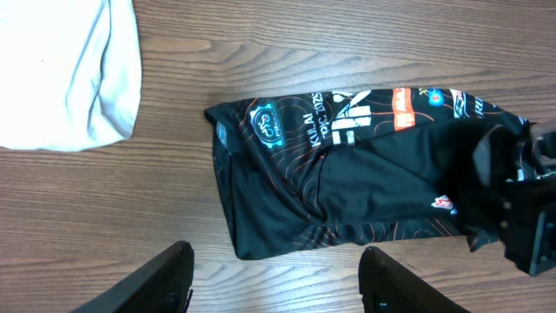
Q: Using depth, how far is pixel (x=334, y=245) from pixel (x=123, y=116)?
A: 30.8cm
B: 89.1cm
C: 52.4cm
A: A
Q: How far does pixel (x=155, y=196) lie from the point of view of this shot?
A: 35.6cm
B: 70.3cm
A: A
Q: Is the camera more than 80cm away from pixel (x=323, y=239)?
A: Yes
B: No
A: B
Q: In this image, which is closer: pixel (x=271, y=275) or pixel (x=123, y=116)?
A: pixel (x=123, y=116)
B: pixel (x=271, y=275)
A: A
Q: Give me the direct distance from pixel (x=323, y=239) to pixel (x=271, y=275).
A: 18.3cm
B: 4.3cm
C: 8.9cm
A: C
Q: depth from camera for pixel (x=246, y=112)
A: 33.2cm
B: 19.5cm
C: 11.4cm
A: A
